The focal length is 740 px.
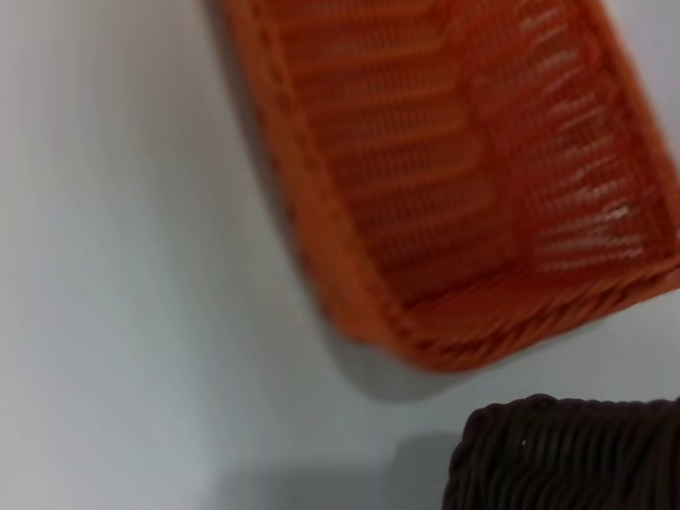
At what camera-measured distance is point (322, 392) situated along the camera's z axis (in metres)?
0.350

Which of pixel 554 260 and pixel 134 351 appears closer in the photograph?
pixel 134 351

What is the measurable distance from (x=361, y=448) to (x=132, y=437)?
0.350ft

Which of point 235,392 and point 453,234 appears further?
point 453,234

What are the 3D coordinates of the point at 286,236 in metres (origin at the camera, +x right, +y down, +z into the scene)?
(-0.026, -0.009, 0.362)

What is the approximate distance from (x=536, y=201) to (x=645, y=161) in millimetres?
63

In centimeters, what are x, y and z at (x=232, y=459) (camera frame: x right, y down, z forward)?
(-4.6, 8.8, 32.2)

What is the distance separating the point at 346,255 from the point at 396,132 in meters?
0.149

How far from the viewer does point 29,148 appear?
31.7 centimetres

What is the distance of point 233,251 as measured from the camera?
347 millimetres

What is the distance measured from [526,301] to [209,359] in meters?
0.142

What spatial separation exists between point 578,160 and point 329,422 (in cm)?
19.2

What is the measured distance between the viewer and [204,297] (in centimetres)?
33.5

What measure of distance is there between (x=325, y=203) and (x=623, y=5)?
1.176 feet

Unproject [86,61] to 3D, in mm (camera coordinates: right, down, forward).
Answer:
(-113, -87, 338)

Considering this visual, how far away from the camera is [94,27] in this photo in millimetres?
344

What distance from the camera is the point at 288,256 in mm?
360

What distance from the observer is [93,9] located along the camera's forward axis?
34.6 cm

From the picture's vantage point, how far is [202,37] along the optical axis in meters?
0.368

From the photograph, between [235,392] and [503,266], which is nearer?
[235,392]

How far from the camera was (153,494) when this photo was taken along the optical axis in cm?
30.4
